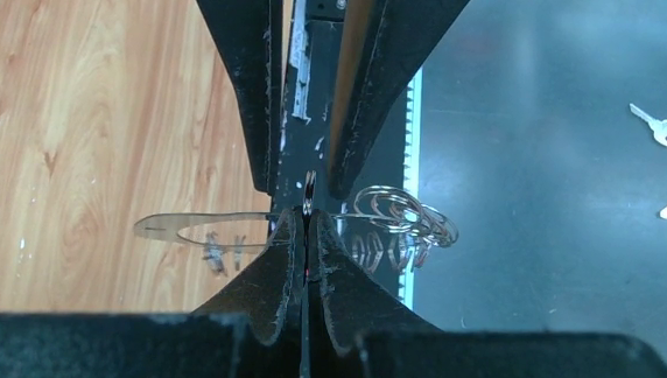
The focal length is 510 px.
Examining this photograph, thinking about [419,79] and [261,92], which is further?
[419,79]

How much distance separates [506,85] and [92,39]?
40.5cm

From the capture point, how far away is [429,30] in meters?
0.094

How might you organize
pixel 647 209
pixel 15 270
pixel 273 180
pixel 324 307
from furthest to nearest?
pixel 647 209, pixel 15 270, pixel 273 180, pixel 324 307

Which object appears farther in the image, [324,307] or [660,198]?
[660,198]

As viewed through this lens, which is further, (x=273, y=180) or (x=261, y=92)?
(x=273, y=180)

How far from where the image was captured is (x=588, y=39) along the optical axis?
51.6 cm

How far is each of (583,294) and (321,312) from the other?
45.5cm

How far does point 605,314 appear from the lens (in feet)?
1.526

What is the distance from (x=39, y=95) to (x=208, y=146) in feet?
0.545

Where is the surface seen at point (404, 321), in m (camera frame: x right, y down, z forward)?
(0.010, 0.019, 0.076)

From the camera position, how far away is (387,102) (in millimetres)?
111

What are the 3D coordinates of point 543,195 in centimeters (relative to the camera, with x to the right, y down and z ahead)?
(19.6, 0.5, 47.9)

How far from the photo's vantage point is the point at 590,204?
48.3 centimetres

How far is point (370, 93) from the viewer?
10.8 centimetres

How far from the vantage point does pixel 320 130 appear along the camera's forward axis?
470mm

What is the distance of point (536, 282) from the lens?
1.521 ft

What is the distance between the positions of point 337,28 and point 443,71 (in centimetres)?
11.2

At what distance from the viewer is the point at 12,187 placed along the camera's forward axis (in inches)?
17.07

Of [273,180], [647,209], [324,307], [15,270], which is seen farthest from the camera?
[647,209]

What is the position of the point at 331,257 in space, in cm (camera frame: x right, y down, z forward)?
(0.0, 1.4, 10.4)

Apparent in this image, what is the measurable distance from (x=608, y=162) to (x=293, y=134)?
0.993ft

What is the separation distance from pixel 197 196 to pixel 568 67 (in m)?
0.384
